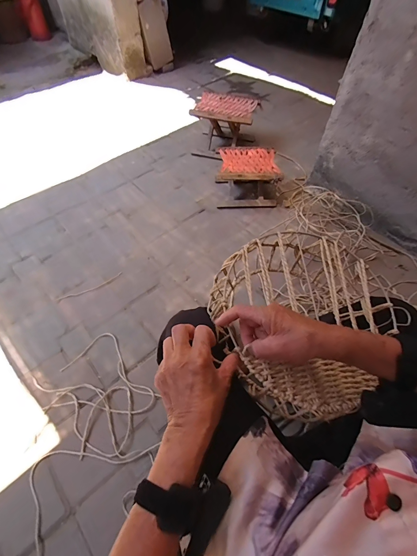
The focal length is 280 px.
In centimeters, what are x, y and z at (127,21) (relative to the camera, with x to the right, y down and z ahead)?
(-57.0, -180.3, 197.1)

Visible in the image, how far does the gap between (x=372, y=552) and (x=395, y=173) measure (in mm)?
1292

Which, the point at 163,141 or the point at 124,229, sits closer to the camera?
the point at 124,229

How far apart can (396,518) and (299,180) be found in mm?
1570

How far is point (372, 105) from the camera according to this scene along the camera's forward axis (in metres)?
1.052

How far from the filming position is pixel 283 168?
1641mm

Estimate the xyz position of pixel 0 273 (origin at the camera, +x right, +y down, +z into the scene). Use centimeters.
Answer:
(-82.6, -1.8, 111.4)

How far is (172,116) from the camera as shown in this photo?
1952mm

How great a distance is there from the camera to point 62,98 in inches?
81.56

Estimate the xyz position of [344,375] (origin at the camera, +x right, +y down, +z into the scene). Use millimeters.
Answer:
(194, 140, 400)

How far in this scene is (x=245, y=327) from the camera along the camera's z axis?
0.389 m

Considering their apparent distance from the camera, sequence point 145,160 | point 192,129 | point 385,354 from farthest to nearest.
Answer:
1. point 192,129
2. point 145,160
3. point 385,354

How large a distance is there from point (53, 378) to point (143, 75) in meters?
2.468

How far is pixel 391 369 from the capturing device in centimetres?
30.9

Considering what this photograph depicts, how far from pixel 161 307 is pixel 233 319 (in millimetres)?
688

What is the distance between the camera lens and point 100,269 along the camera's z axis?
3.701 ft

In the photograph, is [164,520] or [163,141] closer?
[164,520]

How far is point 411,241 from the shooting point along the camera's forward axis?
124.3 centimetres

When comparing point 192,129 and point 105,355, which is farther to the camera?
point 192,129

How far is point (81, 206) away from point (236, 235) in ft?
2.487

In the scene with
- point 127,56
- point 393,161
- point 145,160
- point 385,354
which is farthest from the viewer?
point 127,56

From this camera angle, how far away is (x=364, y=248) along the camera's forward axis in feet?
4.129

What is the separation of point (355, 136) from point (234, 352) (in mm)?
1186
